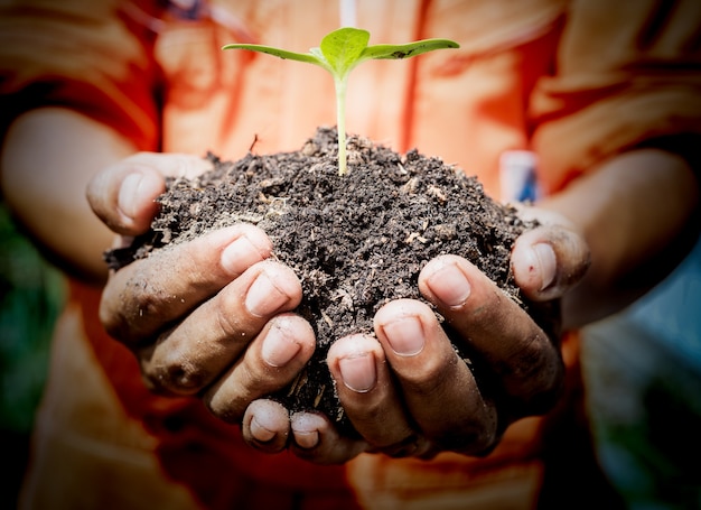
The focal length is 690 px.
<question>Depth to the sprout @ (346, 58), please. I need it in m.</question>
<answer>Roughly 0.231 m</answer>
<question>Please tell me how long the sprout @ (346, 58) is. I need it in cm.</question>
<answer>Roughly 7.8 cm</answer>
